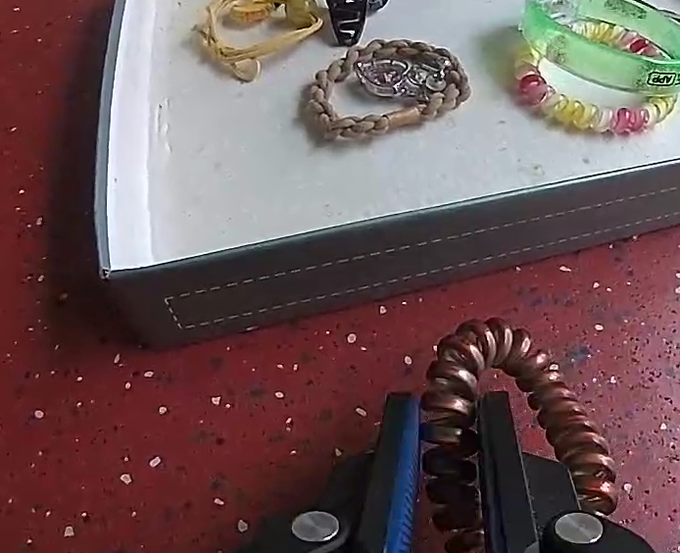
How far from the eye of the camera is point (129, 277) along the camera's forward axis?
0.132 metres

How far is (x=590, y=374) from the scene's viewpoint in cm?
15.1

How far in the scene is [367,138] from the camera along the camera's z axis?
0.199 metres

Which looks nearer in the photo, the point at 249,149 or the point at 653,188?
the point at 653,188

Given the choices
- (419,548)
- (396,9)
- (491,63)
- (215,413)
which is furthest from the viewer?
(396,9)

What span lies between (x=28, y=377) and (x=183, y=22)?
0.168 m

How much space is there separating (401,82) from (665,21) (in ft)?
0.397

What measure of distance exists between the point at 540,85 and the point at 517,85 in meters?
0.013

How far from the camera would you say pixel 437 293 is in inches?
6.61

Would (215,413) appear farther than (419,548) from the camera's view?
Yes

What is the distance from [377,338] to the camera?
0.162 metres

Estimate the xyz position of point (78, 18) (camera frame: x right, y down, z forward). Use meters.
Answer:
(-0.139, -0.128, 0.271)

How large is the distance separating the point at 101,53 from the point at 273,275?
0.571 feet

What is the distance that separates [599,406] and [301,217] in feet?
0.334

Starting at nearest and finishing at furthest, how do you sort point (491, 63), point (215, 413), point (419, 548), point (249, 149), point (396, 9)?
point (419, 548), point (215, 413), point (249, 149), point (491, 63), point (396, 9)

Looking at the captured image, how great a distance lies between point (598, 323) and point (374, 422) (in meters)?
0.069

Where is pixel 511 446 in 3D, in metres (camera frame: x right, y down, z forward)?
(0.029, 0.029, 0.097)

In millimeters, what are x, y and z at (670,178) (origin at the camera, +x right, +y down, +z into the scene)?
(92, -27, 150)

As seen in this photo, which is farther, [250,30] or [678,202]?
[250,30]

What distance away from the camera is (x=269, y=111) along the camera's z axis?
0.210 metres

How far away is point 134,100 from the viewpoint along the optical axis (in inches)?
8.04

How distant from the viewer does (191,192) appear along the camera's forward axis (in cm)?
19.1

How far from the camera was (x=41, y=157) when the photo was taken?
213 millimetres
